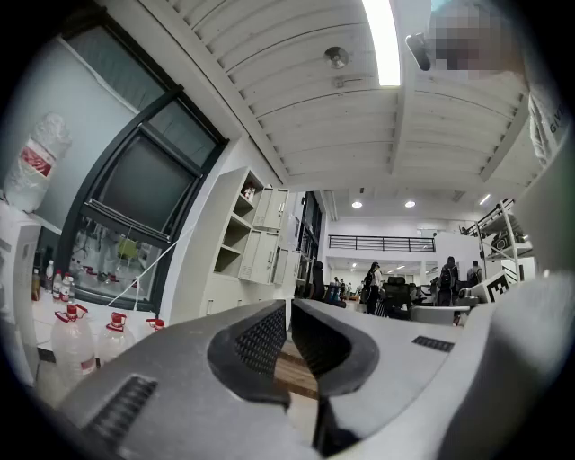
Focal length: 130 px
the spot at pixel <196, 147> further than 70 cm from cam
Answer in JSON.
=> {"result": true}
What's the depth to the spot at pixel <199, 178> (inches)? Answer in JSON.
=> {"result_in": 53}
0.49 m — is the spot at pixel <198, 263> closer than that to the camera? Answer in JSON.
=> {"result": false}
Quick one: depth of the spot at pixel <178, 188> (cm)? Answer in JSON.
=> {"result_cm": 124}
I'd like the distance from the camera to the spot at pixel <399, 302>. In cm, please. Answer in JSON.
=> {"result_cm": 187}
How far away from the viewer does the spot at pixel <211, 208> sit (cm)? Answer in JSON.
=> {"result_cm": 108}
